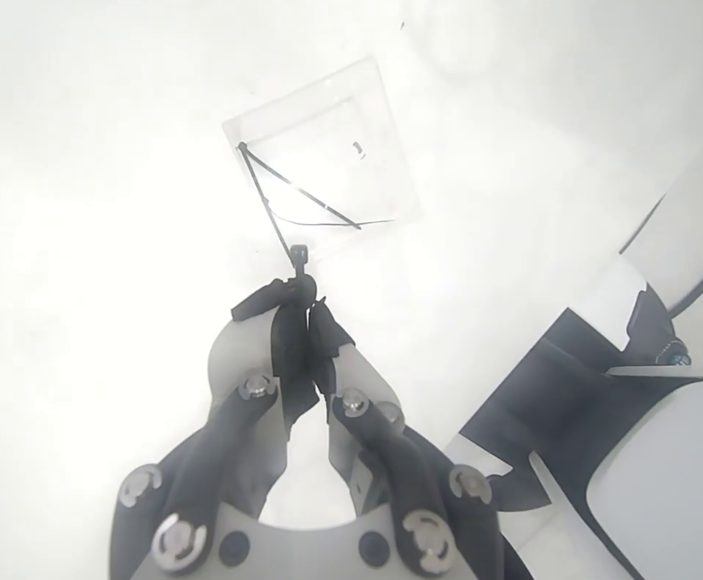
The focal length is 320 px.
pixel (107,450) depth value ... 23.7 cm
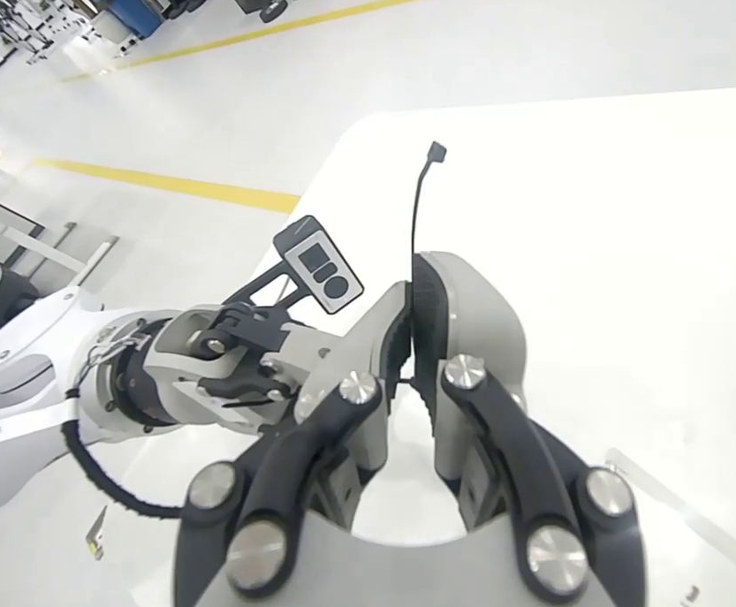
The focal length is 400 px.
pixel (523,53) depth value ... 147.5 cm
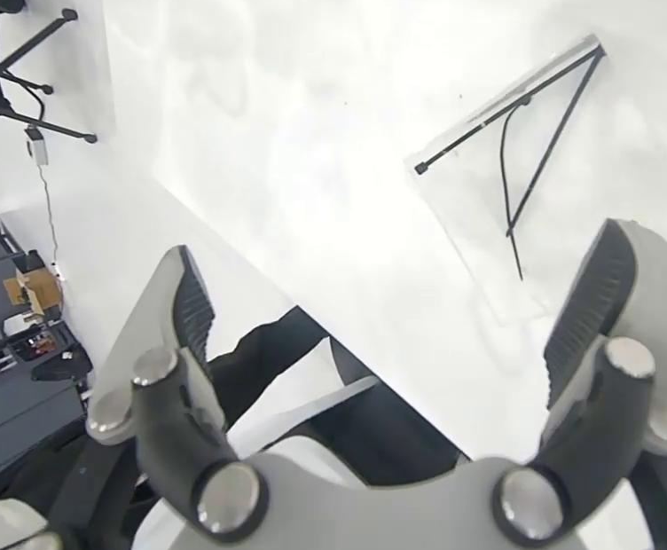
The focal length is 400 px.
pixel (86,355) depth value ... 466.1 cm
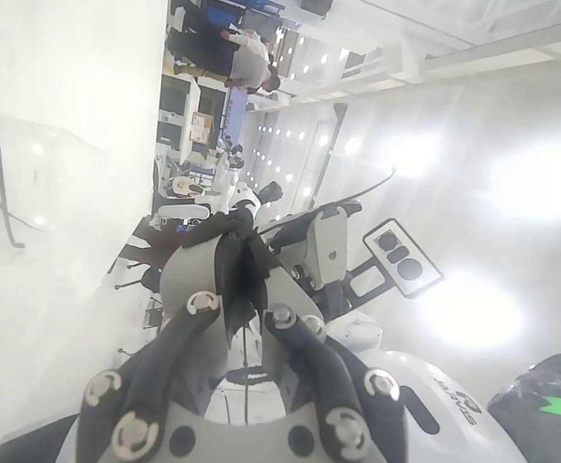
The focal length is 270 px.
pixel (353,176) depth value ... 584.9 cm
